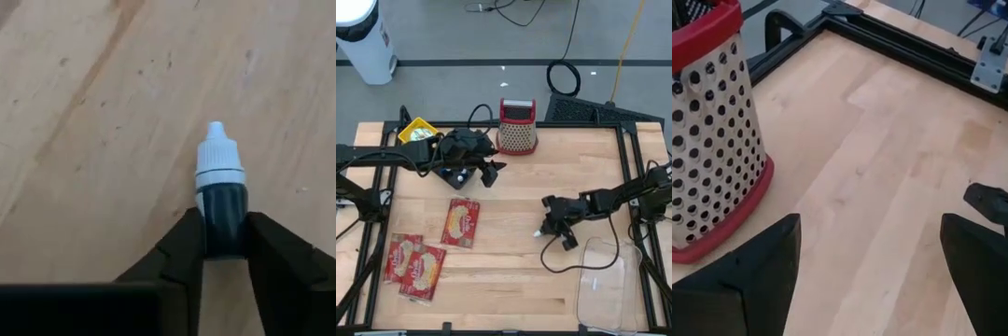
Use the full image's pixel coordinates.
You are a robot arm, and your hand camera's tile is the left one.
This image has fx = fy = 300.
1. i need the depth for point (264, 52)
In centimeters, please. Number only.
13.7
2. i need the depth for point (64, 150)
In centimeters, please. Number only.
11.9
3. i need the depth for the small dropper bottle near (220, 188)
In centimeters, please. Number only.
9.5
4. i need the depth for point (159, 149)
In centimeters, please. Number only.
12.1
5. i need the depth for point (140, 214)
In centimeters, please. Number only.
11.3
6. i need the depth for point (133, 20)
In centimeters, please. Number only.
13.9
